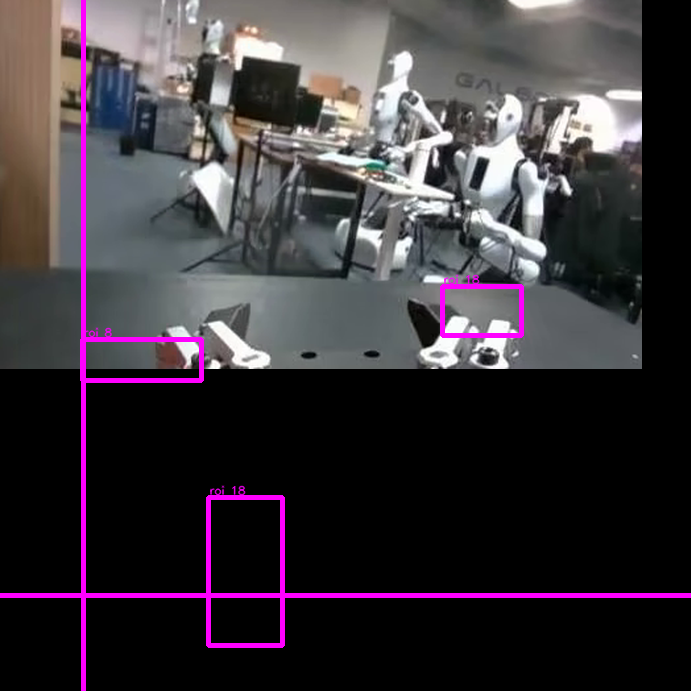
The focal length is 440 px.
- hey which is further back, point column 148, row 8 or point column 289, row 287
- point column 148, row 8
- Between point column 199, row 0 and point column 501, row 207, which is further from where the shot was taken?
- point column 199, row 0
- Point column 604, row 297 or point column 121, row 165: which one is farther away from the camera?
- point column 121, row 165
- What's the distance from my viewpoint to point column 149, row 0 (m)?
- approximately 6.60 m
